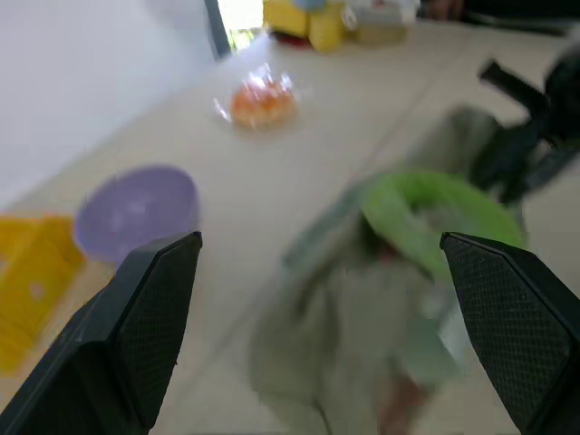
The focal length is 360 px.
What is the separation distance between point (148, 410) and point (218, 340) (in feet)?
0.907

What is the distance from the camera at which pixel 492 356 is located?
0.254 ft

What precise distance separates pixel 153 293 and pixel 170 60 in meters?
1.019

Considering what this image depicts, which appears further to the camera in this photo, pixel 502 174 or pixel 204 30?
pixel 204 30

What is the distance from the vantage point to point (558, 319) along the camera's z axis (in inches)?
2.36

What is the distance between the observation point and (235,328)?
33.7 centimetres

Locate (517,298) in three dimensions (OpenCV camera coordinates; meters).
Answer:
(0.045, 0.016, 0.070)

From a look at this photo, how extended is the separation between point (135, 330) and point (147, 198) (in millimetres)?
400

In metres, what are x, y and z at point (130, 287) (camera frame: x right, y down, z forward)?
(-0.030, 0.013, 0.067)

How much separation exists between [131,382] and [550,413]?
0.074 m

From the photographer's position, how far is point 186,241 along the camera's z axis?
93 mm

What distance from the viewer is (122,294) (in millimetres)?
66

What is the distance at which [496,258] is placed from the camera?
78 mm

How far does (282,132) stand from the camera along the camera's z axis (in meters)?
0.537

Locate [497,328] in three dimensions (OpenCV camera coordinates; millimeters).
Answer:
(44, 24, 76)

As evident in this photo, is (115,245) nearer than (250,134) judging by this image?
Yes

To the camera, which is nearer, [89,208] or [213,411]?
[213,411]

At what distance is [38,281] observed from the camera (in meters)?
0.363

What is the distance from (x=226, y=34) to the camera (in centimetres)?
100.7

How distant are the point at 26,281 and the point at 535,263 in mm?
421

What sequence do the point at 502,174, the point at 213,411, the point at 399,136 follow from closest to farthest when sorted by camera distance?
the point at 502,174, the point at 213,411, the point at 399,136

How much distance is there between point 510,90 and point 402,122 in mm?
254

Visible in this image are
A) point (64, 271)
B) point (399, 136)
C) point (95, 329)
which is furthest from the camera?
point (399, 136)
